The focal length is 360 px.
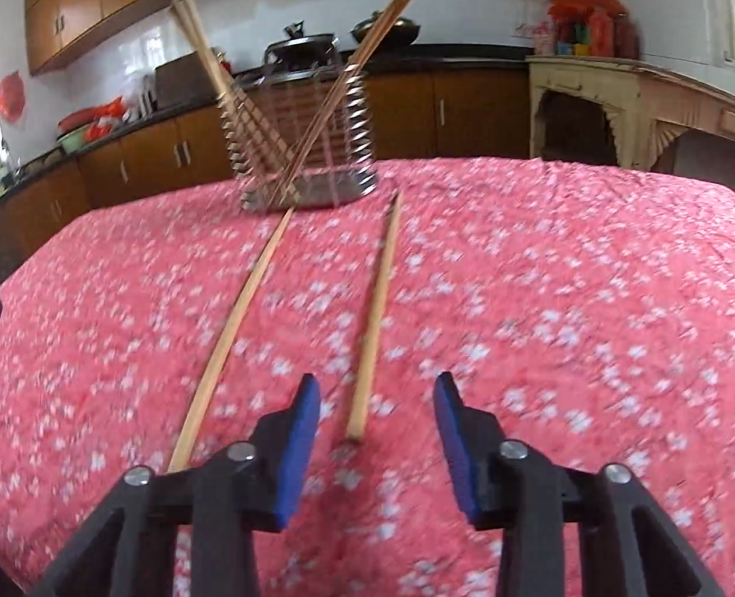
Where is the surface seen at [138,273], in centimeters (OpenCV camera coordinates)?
(-21.0, -2.3, 28.0)

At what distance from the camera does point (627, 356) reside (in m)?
0.15

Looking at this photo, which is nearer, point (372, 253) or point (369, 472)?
point (369, 472)

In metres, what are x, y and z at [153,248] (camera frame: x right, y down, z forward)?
(-0.221, -0.051, 0.320)

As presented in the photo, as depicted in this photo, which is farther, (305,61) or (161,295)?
(305,61)

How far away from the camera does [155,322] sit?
0.22m

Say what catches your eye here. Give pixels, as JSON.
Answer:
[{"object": "cream side table", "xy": [671, 97]}, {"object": "wire utensil holder", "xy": [304, 150]}]

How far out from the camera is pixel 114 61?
150.4cm

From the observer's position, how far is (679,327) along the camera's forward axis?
0.508ft

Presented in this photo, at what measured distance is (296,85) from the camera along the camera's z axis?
0.28m

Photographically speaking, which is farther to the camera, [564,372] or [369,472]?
[564,372]

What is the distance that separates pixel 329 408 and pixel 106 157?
197.5cm

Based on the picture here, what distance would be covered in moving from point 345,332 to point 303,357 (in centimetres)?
2.7

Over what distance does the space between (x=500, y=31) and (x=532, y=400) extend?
6.692ft

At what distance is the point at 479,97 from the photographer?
1204mm

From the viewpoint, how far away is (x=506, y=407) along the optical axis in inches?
5.55

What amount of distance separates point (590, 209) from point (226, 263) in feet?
1.09

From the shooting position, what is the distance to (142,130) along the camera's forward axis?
1.31m
